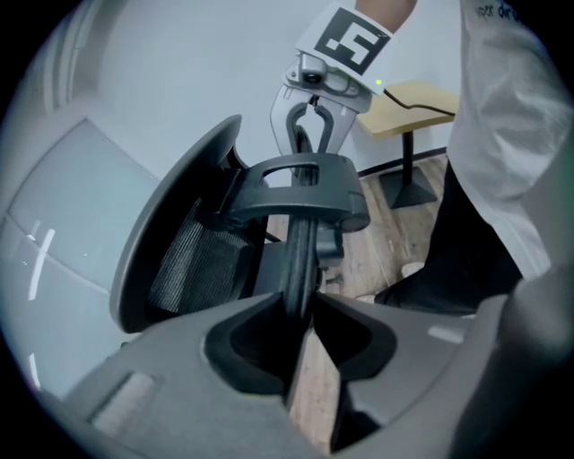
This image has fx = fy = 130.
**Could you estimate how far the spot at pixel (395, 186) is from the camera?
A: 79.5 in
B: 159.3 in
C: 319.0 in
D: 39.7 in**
D

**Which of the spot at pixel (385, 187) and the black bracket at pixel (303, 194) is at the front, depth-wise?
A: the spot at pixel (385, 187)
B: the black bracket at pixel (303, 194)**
B

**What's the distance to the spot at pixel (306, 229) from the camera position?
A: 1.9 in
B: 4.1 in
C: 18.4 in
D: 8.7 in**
B

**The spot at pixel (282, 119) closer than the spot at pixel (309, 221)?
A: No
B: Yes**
A

